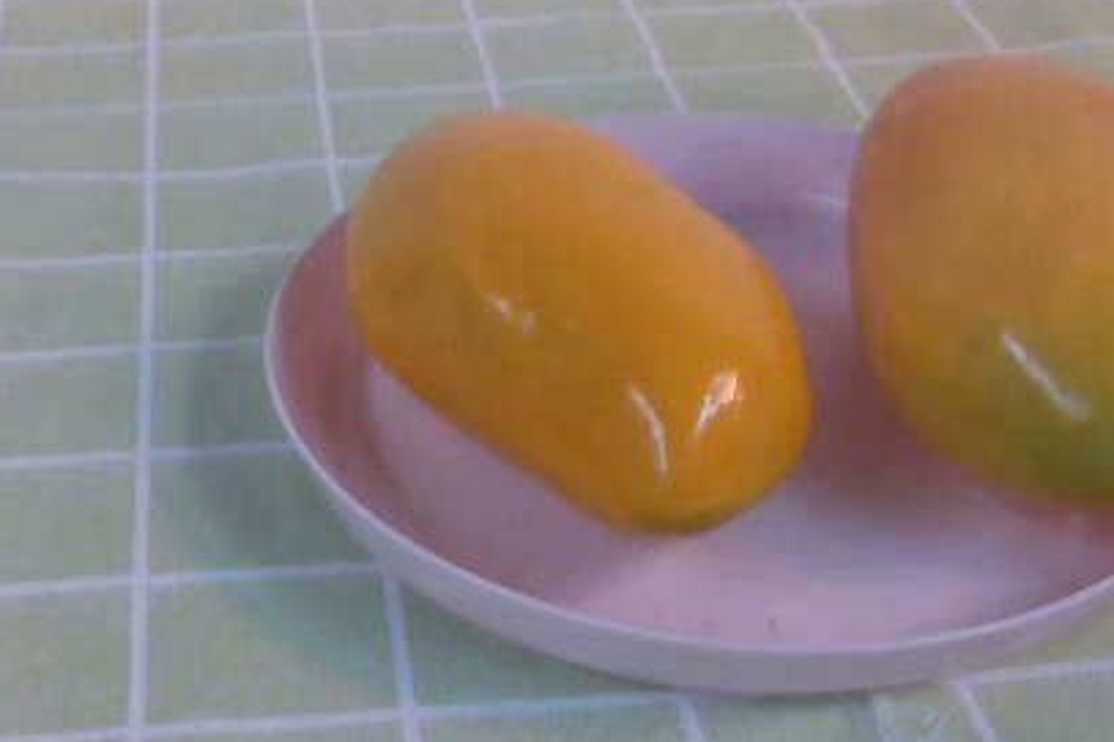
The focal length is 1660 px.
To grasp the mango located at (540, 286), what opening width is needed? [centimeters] 6.4 centimeters
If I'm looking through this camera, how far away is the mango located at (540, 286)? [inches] 11.8 inches
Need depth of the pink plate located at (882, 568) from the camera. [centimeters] 31.6 centimeters
